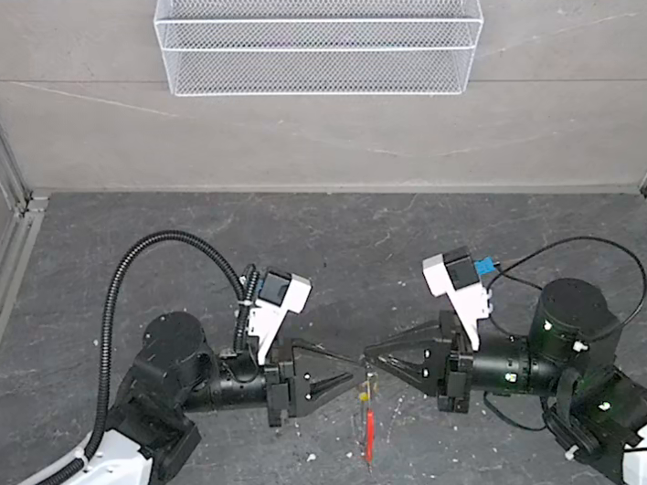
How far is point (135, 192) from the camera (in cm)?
124.0
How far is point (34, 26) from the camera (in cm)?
101.0
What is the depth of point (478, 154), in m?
1.201
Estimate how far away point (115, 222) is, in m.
1.185
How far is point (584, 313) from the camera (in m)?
0.573
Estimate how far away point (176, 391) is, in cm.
62.1
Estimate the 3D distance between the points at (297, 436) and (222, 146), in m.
0.526
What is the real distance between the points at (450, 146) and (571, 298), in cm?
64.5
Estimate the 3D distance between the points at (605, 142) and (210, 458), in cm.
85.2
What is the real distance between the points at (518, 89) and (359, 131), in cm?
27.3
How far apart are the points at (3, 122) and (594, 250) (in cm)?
104.8
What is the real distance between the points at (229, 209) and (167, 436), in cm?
63.2
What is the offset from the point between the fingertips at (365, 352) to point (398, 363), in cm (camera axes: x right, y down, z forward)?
3.3, 1.2, -0.2
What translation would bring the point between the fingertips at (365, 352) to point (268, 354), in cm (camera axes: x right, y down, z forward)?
-9.8, -0.1, -2.2
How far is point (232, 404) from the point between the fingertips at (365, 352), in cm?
14.3
